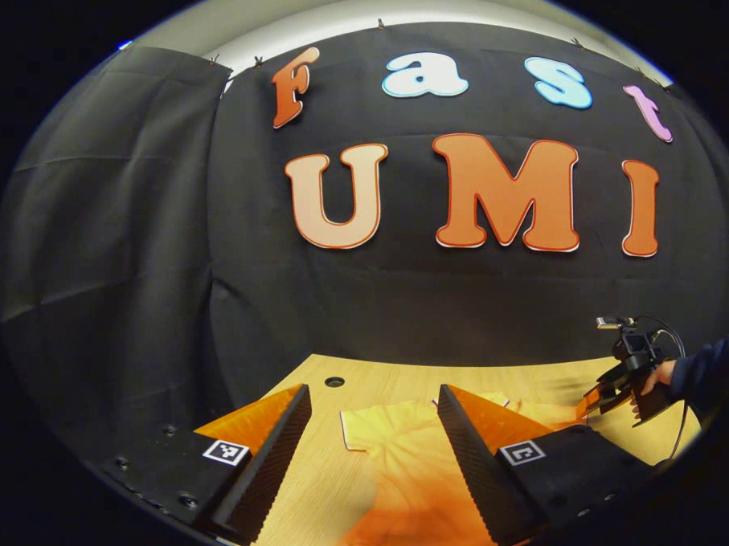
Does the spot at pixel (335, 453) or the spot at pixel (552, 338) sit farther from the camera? spot at pixel (552, 338)
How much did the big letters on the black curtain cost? I can't tell what the letters cost from a photo.
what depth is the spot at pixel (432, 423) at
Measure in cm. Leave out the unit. 39.0
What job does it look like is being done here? It looks like a piece of yellow and orange cloth is being handled, perhaps folded or spread out, with two grippers.
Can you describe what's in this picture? A wide-angle view past two black and orange gripper fingers shows a yellow and orange cloth on a light wooden table, a hand holding another gripper on the right, and colorful letters reading "Fast UMI" on a black curtain behind.
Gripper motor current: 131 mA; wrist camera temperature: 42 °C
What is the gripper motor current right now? 131 mA
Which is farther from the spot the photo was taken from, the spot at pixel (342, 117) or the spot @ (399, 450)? spot at pixel (342, 117)
